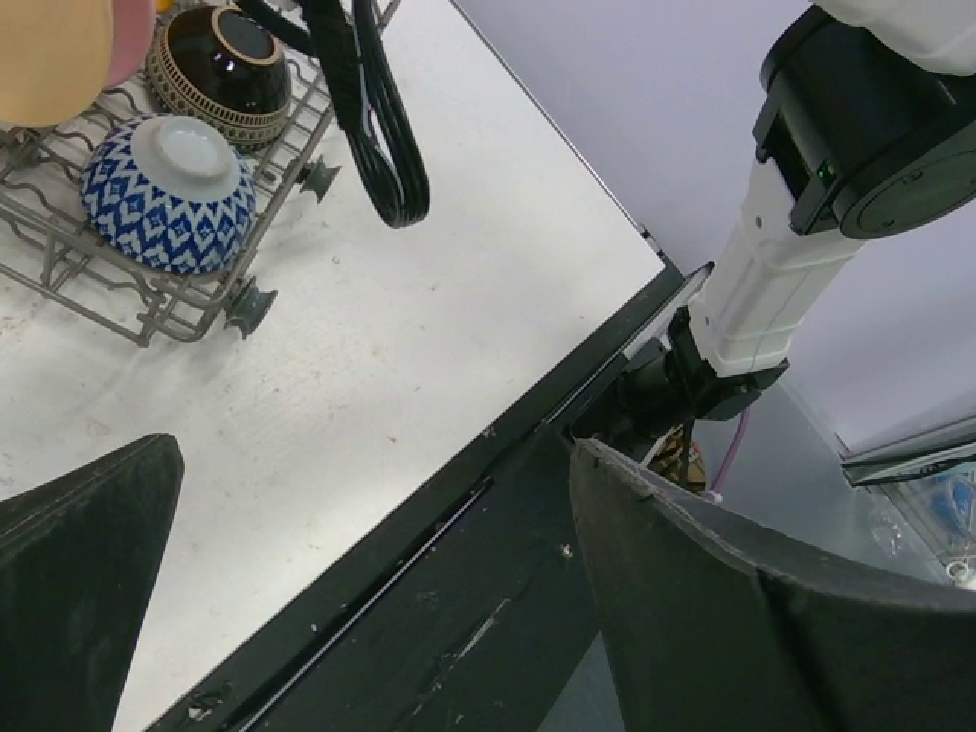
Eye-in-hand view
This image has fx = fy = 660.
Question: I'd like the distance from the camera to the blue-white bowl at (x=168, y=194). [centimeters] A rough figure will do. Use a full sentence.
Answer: Along the camera's viewing axis, the blue-white bowl at (x=168, y=194) is 40 centimeters out.

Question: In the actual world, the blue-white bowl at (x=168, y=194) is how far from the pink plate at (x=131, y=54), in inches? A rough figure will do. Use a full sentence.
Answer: The direct distance between the blue-white bowl at (x=168, y=194) and the pink plate at (x=131, y=54) works out to 4 inches.

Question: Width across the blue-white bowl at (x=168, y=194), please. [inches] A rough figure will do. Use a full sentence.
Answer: A grasp on the blue-white bowl at (x=168, y=194) requires a jaw opening of about 4 inches.

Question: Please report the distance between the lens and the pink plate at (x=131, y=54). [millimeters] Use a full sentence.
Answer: The z-distance from the camera to the pink plate at (x=131, y=54) is 402 millimeters.

